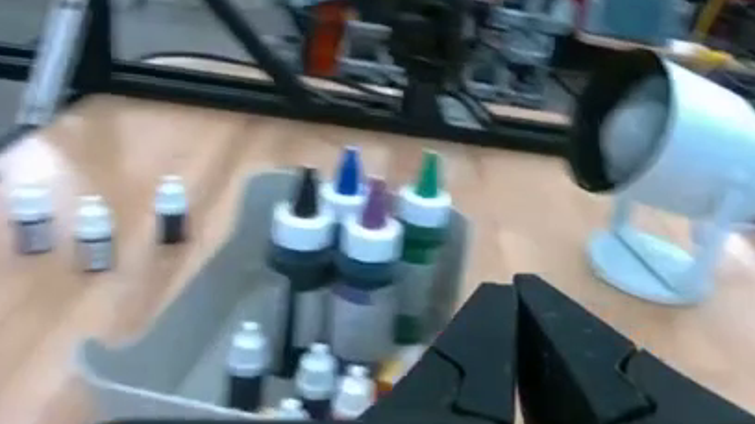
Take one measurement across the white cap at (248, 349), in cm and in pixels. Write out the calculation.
Actual size: about 2.6 cm
Opposite edges: (248, 323), (248, 376)
Size in pixels = 376 - 323 = 53 px
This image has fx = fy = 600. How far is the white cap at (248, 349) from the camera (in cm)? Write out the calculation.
Distance = focal length * actual size / size in pixels = 600 * 2.6 / 53 = 29.4 cm
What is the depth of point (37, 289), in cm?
35.6
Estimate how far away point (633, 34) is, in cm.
224.0
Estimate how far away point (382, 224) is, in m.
0.292
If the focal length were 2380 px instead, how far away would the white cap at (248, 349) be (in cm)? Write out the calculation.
Distance = focal length * actual size / size in pixels = 2380 * 2.6 / 53 = 116.8 cm
